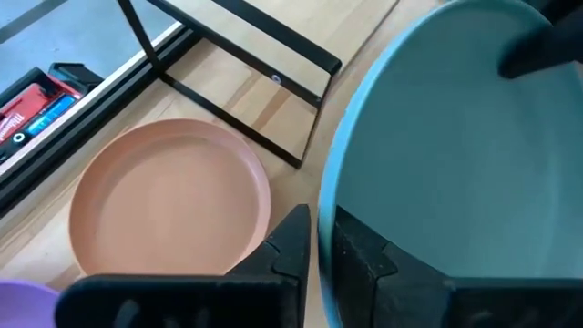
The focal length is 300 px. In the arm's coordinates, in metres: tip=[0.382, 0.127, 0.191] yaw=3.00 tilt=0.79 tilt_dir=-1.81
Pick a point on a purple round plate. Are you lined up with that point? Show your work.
Purple round plate: at (27, 299)
Going straight down, the gripper lands at: (320, 217)
Gap right in the picture ~ -0.216 m
Gap up in the picture ~ -0.027 m
Picture right, in the arm's axes = (cos(yaw), sin(yaw)) = (cos(3.00), sin(3.00)) = (-0.990, 0.141)
Picture up, in the arm's axes = (-sin(yaw), cos(yaw)) = (-0.141, -0.990)
Move = gap right * picture right + gap up * picture up = -0.216 * (-0.990, 0.141) + (-0.027) * (-0.141, -0.990) = (0.218, -0.004) m
Target = tip + move = (0.382, 0.127) + (0.218, -0.004) = (0.600, 0.123) m
Length of the move = sqrt(0.218**2 + (-0.004)**2) = 0.218 m
Lined up (within 0.02 m)? 0.218 >= 0.02, so no
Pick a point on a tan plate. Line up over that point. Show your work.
Tan plate: at (170, 208)
Going straight down, the gripper lands at: (320, 217)
Gap right in the picture ~ -0.118 m
Gap up in the picture ~ 0.059 m
Picture right, in the arm's axes = (cos(yaw), sin(yaw)) = (cos(3.00), sin(3.00)) = (-0.990, 0.141)
Picture up, in the arm's axes = (-sin(yaw), cos(yaw)) = (-0.141, -0.990)
Move = gap right * picture right + gap up * picture up = -0.118 * (-0.990, 0.141) + 0.059 * (-0.141, -0.990) = (0.109, -0.075) m
Target = tip + move = (0.382, 0.127) + (0.109, -0.075) = (0.491, 0.052) m
Length of the move = sqrt(0.109**2 + (-0.075)**2) = 0.132 m
Lined up before the move (within 0.02 m)? 0.132 >= 0.02, so no
